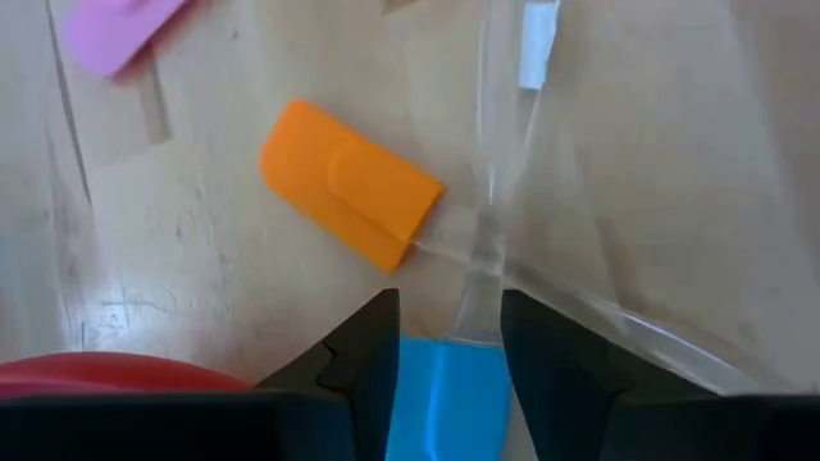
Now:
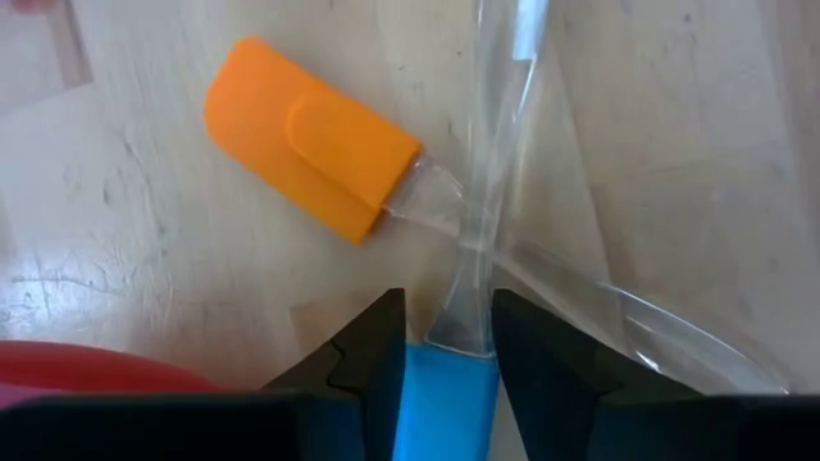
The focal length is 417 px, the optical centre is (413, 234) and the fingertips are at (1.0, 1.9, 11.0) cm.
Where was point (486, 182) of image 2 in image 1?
[495, 213]
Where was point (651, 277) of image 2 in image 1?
[655, 299]
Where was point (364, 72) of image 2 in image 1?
[395, 127]
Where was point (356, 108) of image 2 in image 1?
[389, 158]
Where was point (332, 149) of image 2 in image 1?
[368, 193]
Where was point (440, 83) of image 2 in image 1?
[461, 134]
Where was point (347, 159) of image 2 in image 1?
[382, 202]
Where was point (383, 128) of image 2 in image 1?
[412, 175]
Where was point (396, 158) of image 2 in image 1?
[422, 197]
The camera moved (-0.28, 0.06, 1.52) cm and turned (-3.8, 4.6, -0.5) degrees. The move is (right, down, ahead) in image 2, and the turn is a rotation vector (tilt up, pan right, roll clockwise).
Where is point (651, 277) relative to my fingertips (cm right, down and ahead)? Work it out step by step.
Same point in image 1: (655, 299)
Lens distortion: small
Corrected for the turn = (655, 299) rotated by (3.8, -4.6, 0.5) degrees = (610, 271)
Disparity in x = 610 − 651 = -41 px
Pixels from centre = 610 − 413 = 197 px
Depth = (focal length × move right − pixels from centre × move ahead) / disparity = (417 × (-0.28) − 197 × 1.52) / (-41) = (-116.76 − 299.44) / (-41) = -416.2 / (-41) = 10.2 cm
Right of the camera = (x − centre x) × depth / focal length = (651 − 413) × 10.2 / 417 = 5.8 cm
Down from the camera = (y − centre y) × depth / focal length = (277 − 234) × 10.2 / 417 = 1.1 cm
Offset = (right, down, depth) − fingertips = (5.8, 1.1, 10.2) − (1.0, 1.9, 11.0) = (4.8, -0.8, -0.8) cm
Would the fingertips close on that exact spot? maybe
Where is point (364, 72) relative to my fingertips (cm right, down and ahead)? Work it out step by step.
Same point in image 1: (395, 127)
Lens distortion: small
Corrected for the turn = (395, 127) rotated by (3.8, -4.6, 0.5) degrees = (362, 96)
Disparity in y = 96 − 72 = 24 px
Pixels from centre = 96 − 234 = -138 px
Depth = (focal length × move down − pixels from centre × move ahead) / disparity = (417 × 0.06 − (-138) × 1.52) / 24 = (25.02 − (-209.76)) / 24 = 234.78 / 24 = 9.8 cm
Right of the camera = (x − centre x) × depth / focal length = (364 − 413) × 9.8 / 417 = -1.2 cm
Down from the camera = (y − centre y) × depth / focal length = (72 − 234) × 9.8 / 417 = -3.8 cm
Offset = (right, down, depth) − fingertips = (-1.2, -3.8, 9.8) − (1.0, 1.9, 11.0) = (-2.2, -5.7, -1.2) cm
Would the fingertips close on that exact spot? no
